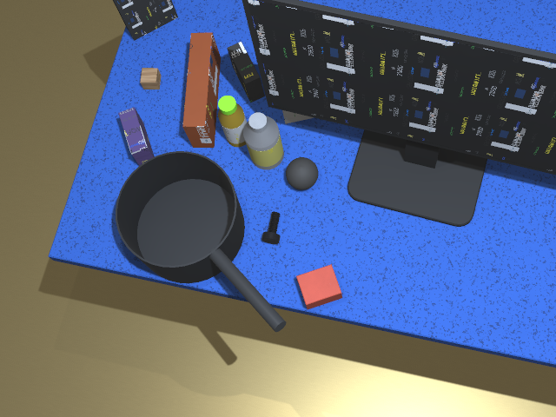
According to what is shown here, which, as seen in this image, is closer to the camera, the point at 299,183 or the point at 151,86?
the point at 299,183

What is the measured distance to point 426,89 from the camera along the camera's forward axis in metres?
1.102

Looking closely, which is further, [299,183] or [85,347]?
[85,347]

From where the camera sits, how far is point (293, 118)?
142.5 centimetres

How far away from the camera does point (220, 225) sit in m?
1.383

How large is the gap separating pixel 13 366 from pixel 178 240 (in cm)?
113.0

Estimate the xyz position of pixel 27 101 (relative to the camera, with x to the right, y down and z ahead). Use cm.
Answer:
(-80.8, -34.6, 255.3)

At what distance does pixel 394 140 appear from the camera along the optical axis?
1397 millimetres

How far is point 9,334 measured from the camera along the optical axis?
2.299 m

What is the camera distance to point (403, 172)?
1.376 m

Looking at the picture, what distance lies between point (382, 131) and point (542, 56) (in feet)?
1.197

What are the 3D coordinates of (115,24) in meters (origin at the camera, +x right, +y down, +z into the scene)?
(-0.538, -0.607, 2.617)

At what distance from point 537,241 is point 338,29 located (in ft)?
1.786

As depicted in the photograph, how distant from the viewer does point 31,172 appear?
8.091 feet

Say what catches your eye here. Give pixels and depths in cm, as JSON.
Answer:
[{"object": "block", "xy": [150, 78], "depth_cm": 146.5}, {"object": "bottle", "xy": [232, 121], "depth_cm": 134.2}]

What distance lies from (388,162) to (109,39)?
1.503 metres

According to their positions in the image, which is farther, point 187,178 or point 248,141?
point 187,178

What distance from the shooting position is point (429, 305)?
1.304 meters
